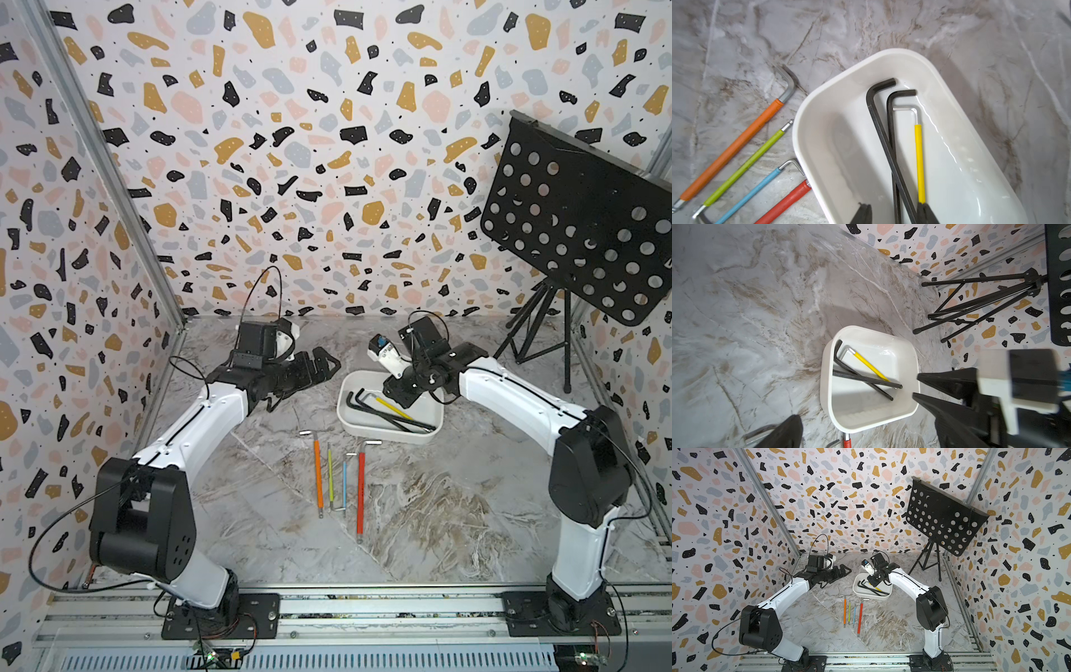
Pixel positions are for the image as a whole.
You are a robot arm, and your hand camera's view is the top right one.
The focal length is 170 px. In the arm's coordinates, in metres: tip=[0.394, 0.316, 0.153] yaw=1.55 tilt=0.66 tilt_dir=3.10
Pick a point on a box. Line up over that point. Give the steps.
Box: pixel (804, 123)
Where the gripper would land: (894, 180)
Gap right in the image ~ -0.094 m
Gap up in the image ~ 0.058 m
Image right, in the arm's axes = (cos(yaw), sin(yaw)) = (cos(1.55), sin(1.55)) = (0.021, 1.000)
Image up, in the arm's axes = (-sin(yaw), cos(yaw)) = (-1.000, 0.021)
Move = gap right * image right + gap up * image up = -0.094 * (0.021, 1.000) + 0.058 * (-1.000, 0.021) = (-0.060, -0.093) m
Goal = tip + move = (0.394, 0.316) + (-0.060, -0.093) = (0.334, 0.223) m
Distance to move = sqrt((-0.060)**2 + (-0.093)**2) = 0.111 m
Lined up to begin with (within 0.02 m)? 0.111 >= 0.02, so no
